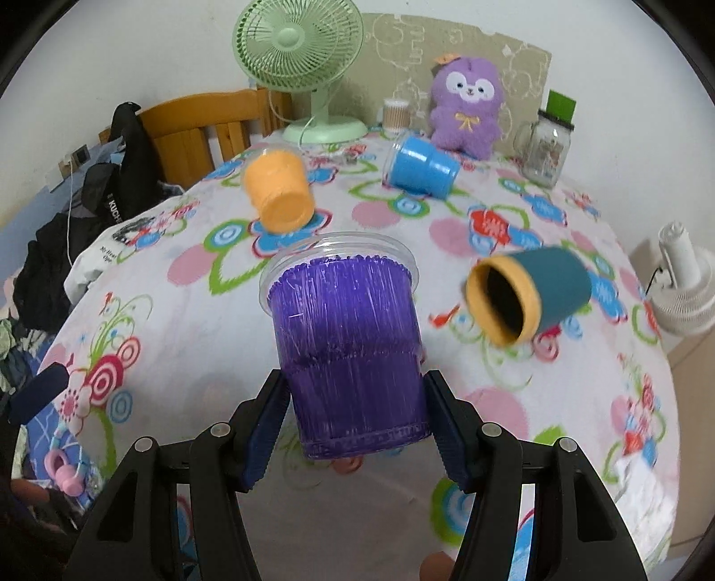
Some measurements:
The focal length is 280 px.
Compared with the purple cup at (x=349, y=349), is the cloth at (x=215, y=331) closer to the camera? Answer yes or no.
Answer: no
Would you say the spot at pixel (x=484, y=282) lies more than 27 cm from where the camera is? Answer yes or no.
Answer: no
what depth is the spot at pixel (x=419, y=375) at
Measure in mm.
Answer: The depth is 100 mm.
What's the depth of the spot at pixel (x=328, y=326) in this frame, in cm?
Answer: 9.4 cm, roughly.
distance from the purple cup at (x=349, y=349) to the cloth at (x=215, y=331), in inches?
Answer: roughly 5.7 in
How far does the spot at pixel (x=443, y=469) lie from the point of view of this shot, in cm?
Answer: Depth: 13.3 cm.
